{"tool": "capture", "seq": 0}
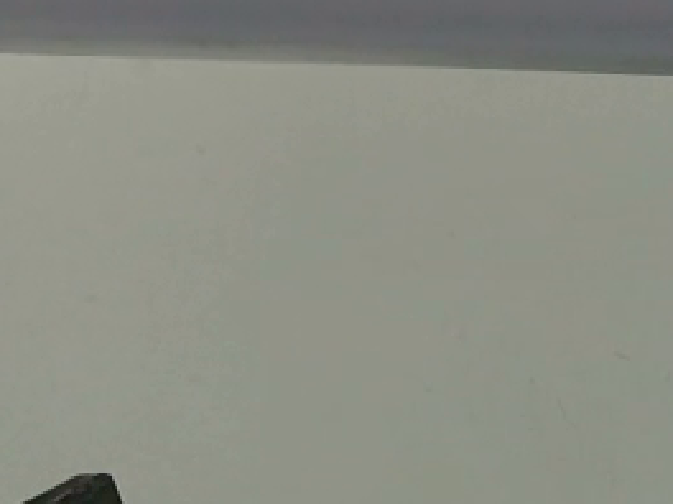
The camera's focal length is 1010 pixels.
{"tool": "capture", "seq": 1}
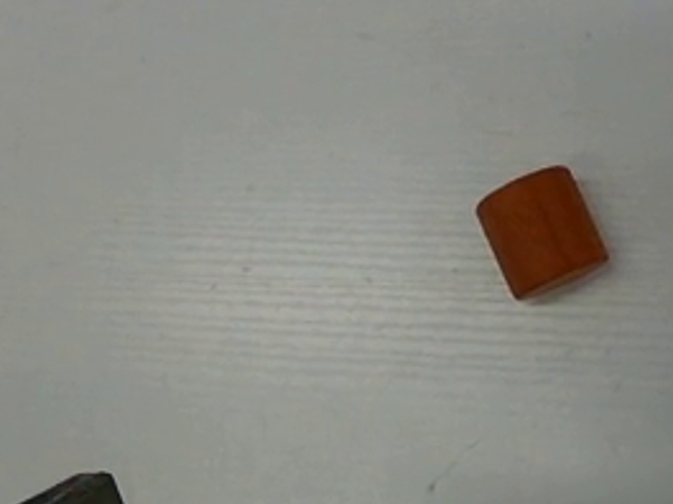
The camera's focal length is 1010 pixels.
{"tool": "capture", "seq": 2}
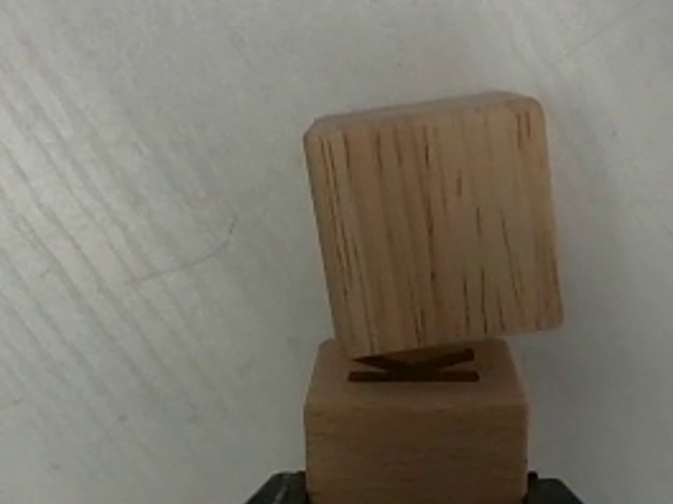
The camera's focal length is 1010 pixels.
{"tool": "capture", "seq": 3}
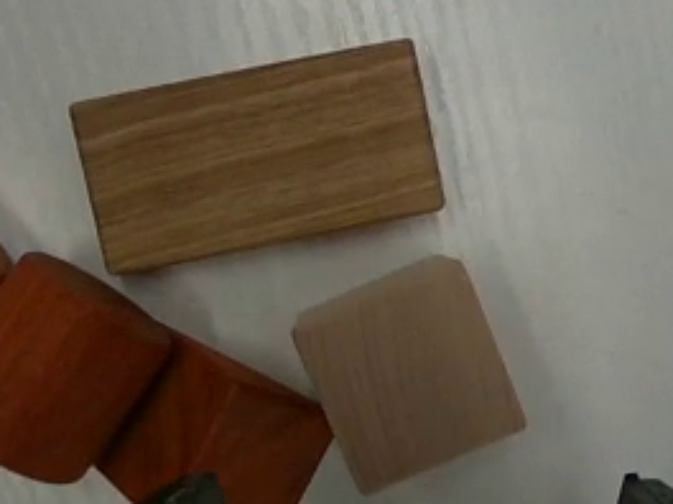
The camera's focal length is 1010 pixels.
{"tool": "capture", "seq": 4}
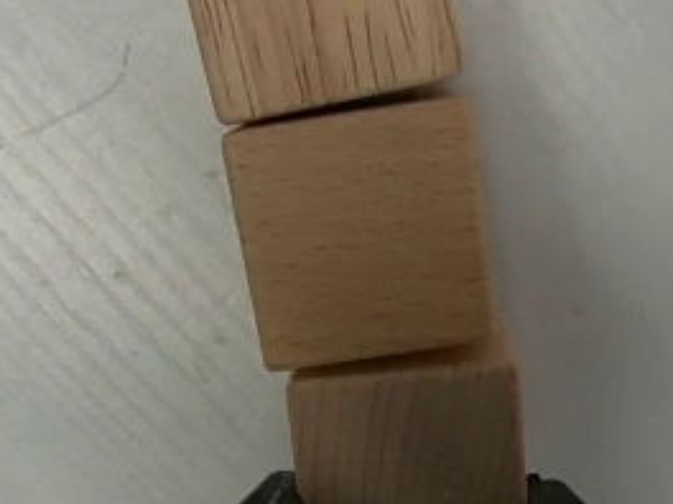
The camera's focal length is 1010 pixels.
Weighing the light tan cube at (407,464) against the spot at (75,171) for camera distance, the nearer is the light tan cube at (407,464).
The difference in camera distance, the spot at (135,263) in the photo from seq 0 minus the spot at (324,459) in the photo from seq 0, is 94 mm.
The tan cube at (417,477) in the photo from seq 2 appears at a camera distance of 131 mm.
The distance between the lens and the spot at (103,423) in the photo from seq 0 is 527 mm.
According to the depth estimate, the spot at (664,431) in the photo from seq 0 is 503 mm from the camera.
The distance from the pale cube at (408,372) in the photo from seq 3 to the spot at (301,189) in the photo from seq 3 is 37 mm.
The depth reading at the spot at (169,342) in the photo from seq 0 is 559 mm.
